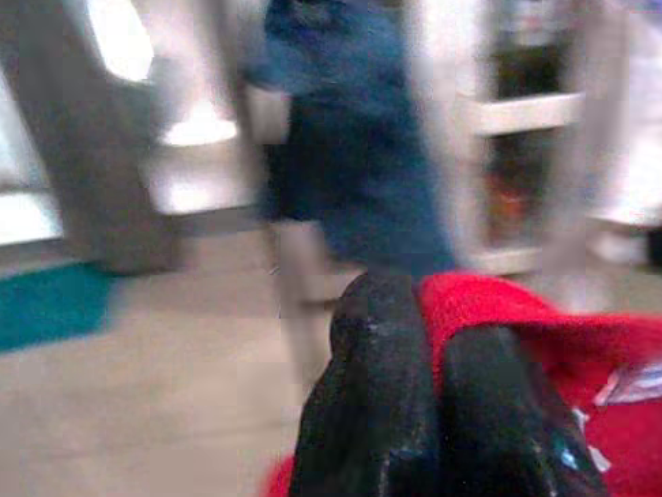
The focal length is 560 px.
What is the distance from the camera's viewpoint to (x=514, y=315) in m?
0.074

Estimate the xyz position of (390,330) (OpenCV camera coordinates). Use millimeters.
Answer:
(7, 10, 68)

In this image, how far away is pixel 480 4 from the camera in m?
0.943

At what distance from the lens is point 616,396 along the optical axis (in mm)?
86

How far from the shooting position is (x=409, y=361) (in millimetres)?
64

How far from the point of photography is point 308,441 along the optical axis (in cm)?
6.3

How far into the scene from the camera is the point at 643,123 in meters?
0.682

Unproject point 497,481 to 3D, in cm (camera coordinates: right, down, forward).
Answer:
(1.7, 2.4, 5.6)

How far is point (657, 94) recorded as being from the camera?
0.663m

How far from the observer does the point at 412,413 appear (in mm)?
58

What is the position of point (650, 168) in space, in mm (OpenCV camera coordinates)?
(414, -104, 692)

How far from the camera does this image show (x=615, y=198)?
0.710 metres
